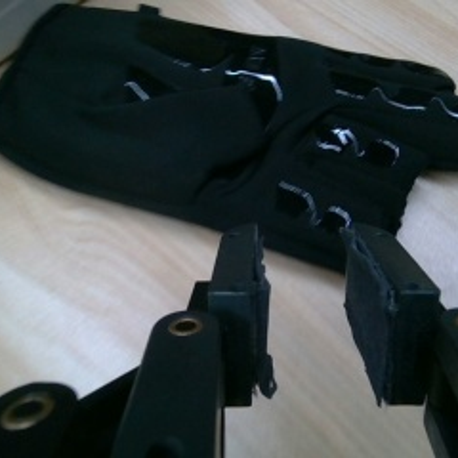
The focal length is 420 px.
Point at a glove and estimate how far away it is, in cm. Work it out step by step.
Location: (222, 128)
Endpoints: (17, 55), (415, 178)
Apparent size = √((415 - 17)² + (178 - 55)²) = 417 px
Actual size ≈ 18.7 cm
Distance from the camera = focal length × actual size / apparent size = 420 × 18.7 / 417 = 18.8 cm
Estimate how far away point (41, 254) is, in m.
0.17
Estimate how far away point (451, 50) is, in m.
0.19
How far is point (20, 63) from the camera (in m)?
0.19
